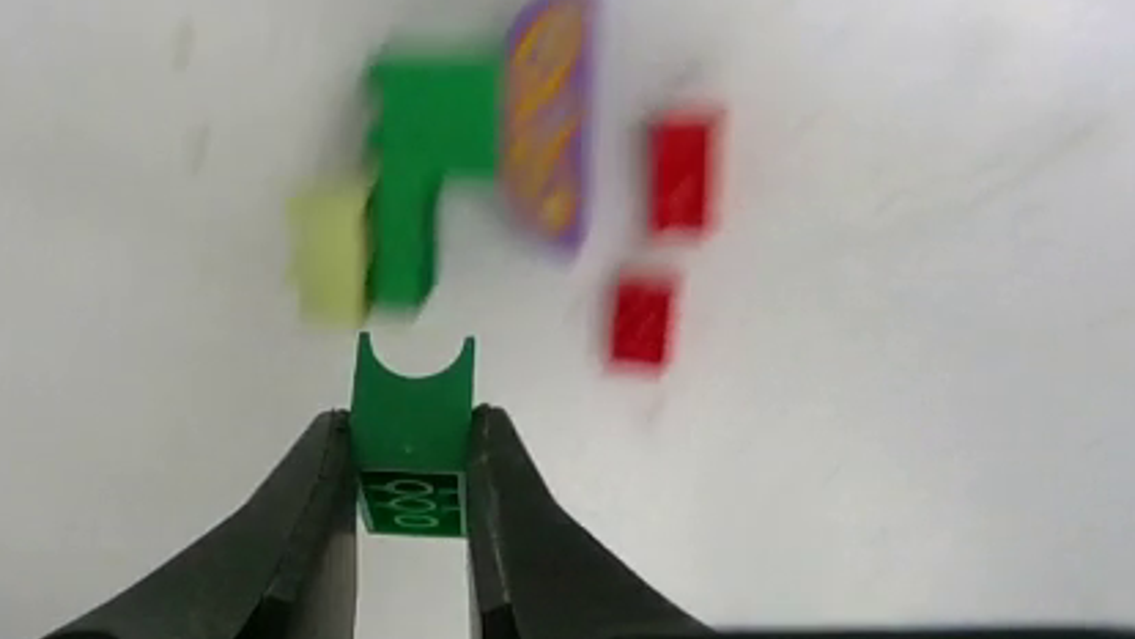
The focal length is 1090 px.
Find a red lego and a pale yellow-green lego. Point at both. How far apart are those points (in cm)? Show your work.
Red lego: pixel (684, 135), depth ≈ 25.8 cm
Pale yellow-green lego: pixel (330, 237), depth ≈ 24.3 cm
Difference in the image plane ≈ 8.6 cm
Depth difference = 25.8 - 24.3 = 1.5 cm
Distance = √(difference in the image plane² + depth difference²) = √(8.6² + 1.5²) = 8.7 cm
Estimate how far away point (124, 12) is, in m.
0.285
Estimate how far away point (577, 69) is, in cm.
24.3
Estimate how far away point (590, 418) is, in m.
0.289
